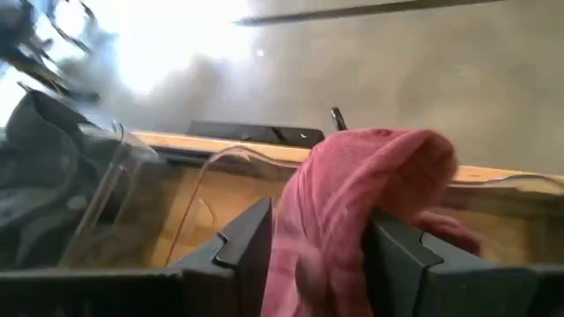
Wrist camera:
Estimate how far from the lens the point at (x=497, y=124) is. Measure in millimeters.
1063 millimeters

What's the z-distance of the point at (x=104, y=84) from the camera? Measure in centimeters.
214.7 centimeters

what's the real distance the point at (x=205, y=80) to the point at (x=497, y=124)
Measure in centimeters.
153.9 centimeters

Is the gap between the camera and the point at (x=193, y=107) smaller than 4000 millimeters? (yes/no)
yes

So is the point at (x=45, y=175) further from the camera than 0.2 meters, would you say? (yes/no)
yes

